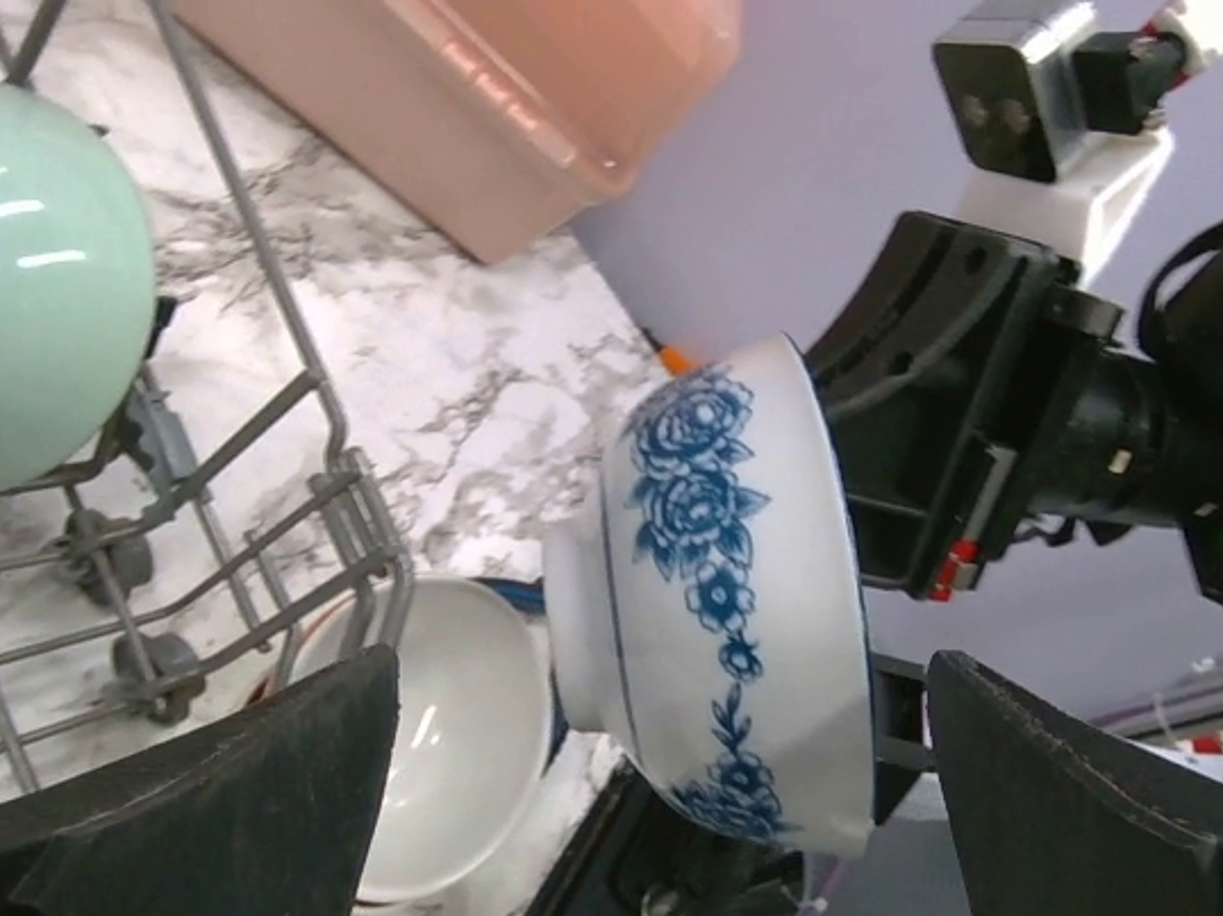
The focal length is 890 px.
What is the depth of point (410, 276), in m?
0.520
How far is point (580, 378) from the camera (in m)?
0.607
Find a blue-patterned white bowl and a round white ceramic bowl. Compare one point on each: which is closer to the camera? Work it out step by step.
Blue-patterned white bowl: pixel (705, 614), depth ~ 15.5 cm
Round white ceramic bowl: pixel (473, 739), depth ~ 35.9 cm
Compare the depths: 15.5 < 35.9
Closer to the camera: blue-patterned white bowl
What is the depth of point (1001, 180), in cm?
26.1
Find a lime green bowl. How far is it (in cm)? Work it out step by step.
Position in the image: (60, 232)
Edge pixels: (60, 107), (60, 462)
Apparent span = 462 - 107 = 355 px
Real span ~ 9.6 cm
Depth = focal length * real span / apparent span = 890 * 9.6 / 355 = 24.1 cm
